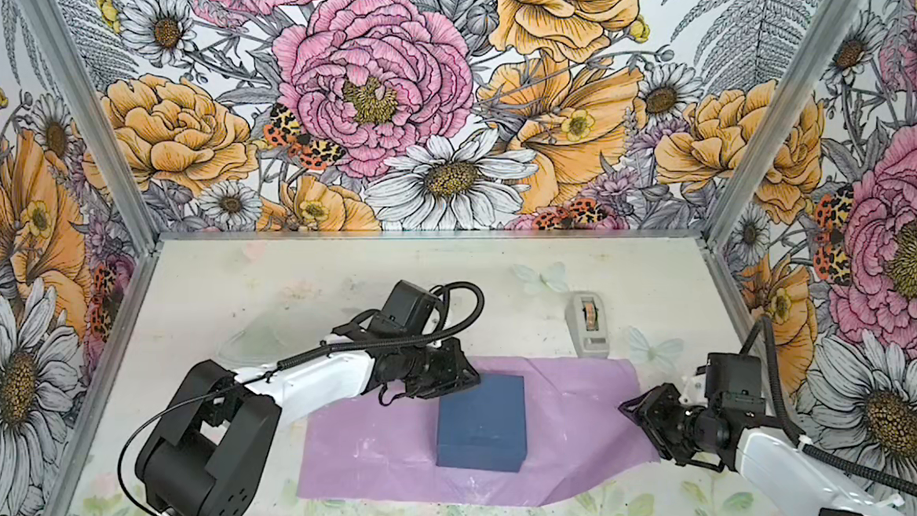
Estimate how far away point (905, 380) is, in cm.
81.3
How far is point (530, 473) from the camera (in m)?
0.911
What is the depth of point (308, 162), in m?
1.151
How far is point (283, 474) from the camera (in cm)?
91.8
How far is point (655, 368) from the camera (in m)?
1.043
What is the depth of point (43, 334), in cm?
93.1
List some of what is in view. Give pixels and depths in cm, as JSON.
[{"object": "grey tape dispenser", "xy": [586, 309], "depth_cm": 106.1}]
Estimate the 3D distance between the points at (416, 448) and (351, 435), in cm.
10.6
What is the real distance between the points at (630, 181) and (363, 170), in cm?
53.4
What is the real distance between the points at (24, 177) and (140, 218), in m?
0.334
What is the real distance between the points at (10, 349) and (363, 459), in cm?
53.5
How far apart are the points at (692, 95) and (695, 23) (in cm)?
13.3
